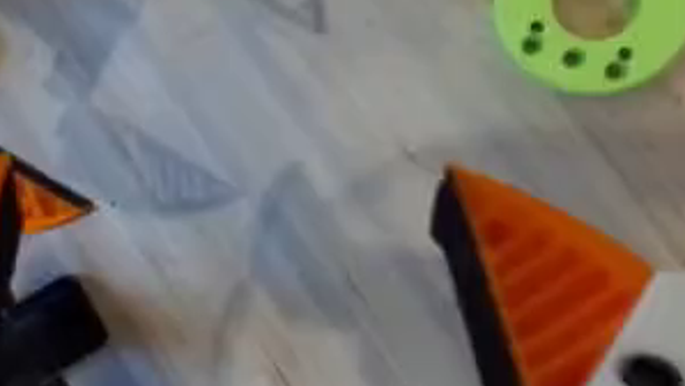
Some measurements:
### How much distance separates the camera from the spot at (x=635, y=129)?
~42.2cm

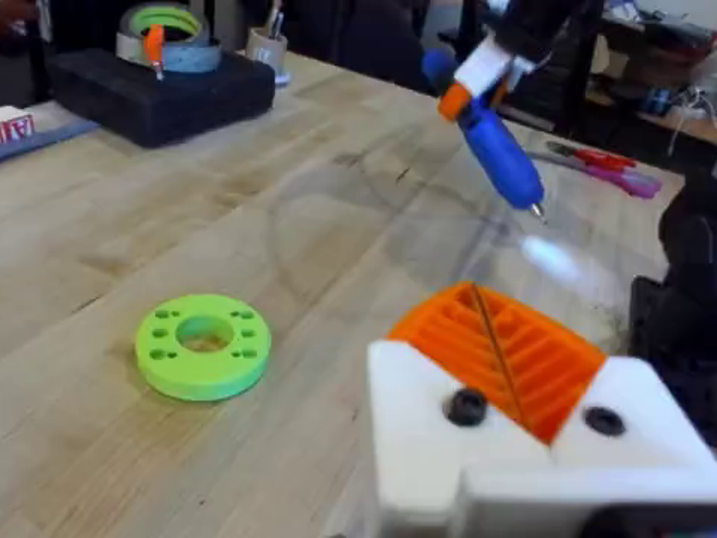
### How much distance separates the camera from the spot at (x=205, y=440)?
~31.9cm

